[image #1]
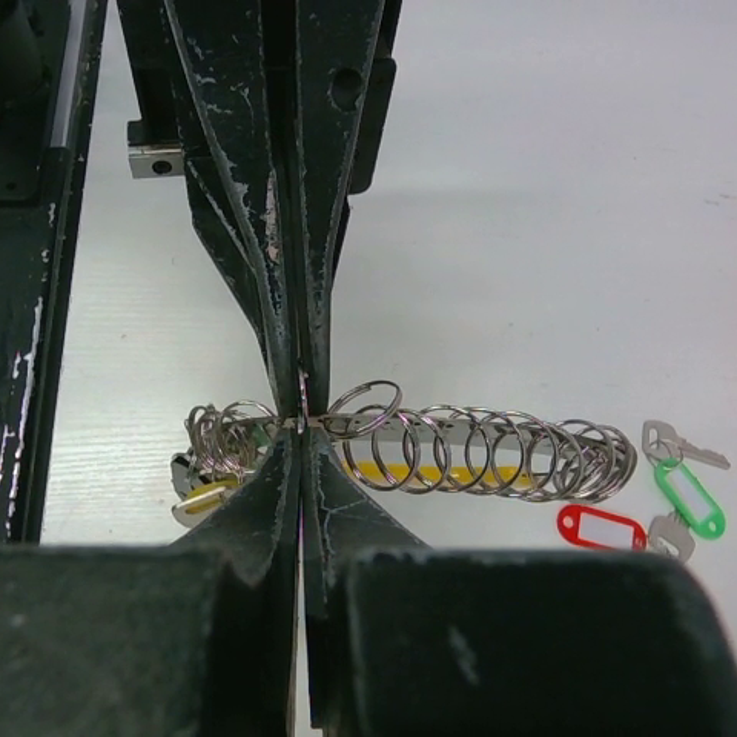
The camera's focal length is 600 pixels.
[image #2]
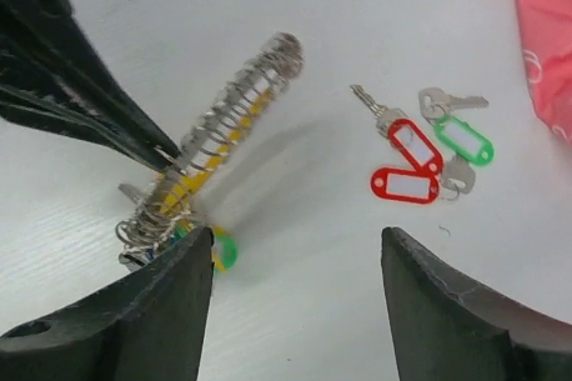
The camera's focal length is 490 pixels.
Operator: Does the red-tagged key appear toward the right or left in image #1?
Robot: Right
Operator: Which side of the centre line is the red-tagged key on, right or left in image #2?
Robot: Right
